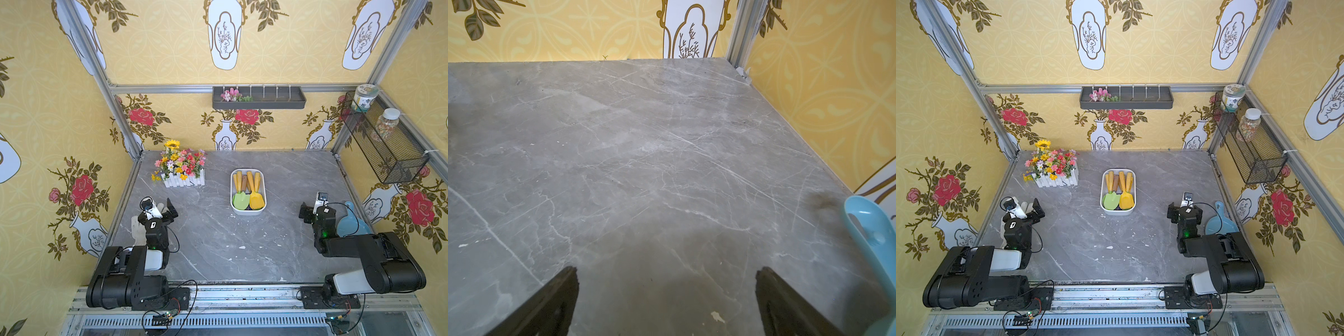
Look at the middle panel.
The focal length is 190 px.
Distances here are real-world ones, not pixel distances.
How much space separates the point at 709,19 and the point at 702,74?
0.124 meters

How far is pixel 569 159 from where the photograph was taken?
0.217 metres

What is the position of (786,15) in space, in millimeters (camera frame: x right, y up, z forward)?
(207, 259, 357)

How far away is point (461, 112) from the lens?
0.245 m

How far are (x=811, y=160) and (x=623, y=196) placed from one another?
256mm

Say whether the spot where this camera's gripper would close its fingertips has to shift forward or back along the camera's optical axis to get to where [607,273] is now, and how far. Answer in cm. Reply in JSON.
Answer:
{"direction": "forward", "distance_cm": 5.5}

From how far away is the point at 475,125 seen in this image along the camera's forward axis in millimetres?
231

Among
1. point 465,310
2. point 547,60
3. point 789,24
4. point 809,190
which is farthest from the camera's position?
point 547,60

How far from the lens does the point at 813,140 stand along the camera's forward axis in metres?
0.322

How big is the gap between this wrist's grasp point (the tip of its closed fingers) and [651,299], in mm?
67

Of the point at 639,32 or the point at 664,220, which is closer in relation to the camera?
the point at 664,220

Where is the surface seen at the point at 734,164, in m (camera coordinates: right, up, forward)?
(0.079, 0.004, 0.247)

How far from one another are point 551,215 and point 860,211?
0.283 metres

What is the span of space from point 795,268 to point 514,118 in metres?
0.367

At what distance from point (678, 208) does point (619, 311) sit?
9.7 cm

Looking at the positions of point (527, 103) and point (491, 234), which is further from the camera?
point (527, 103)

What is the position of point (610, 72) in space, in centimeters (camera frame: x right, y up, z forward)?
(-12.4, 17.7, 36.9)

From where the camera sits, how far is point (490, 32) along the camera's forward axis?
334 mm

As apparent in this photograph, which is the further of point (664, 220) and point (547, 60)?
point (547, 60)

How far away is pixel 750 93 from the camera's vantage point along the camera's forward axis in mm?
378

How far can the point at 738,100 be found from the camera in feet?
1.159

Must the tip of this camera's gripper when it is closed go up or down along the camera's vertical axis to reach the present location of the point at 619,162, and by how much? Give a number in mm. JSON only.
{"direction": "up", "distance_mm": 57}

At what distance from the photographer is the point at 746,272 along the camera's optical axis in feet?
0.545

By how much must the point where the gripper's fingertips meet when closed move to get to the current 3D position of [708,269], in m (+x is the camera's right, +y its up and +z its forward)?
(0.036, -0.030, 0.069)

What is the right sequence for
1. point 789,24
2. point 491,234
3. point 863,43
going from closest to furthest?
point 491,234 < point 863,43 < point 789,24

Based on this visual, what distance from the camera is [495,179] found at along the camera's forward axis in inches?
7.39

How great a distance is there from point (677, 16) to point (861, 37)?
31.1 cm
